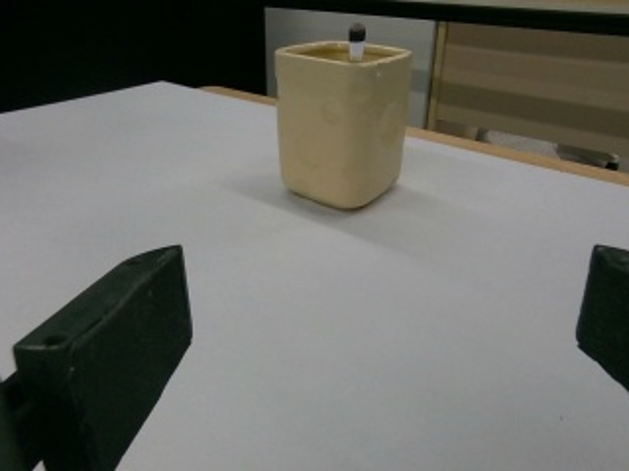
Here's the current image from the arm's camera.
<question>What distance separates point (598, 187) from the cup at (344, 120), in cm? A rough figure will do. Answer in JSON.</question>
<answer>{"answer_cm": 25}</answer>
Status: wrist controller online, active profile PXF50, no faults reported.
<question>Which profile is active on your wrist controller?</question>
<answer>Profile PXF50</answer>
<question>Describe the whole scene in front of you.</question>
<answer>A cream-coloured, square-sided cup stands on a white surface, with the dark-tipped end of something white poking out of its top. Two dark gripper fingers show at the left and right edges of the view. The background is dim, with a wooden edge and some beige and grey panels behind the cup.</answer>
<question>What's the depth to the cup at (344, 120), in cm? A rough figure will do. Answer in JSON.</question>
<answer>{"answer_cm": 28}</answer>
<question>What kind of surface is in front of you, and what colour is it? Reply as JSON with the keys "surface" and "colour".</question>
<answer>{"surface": "tabletop", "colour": "white"}</answer>
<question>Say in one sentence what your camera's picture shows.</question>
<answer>The picture shows a pale yellowish container with rounded corners on a white tabletop, seen between two dark gripper fingers.</answer>
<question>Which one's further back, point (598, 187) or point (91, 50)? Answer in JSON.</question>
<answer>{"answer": "point (91, 50)"}</answer>
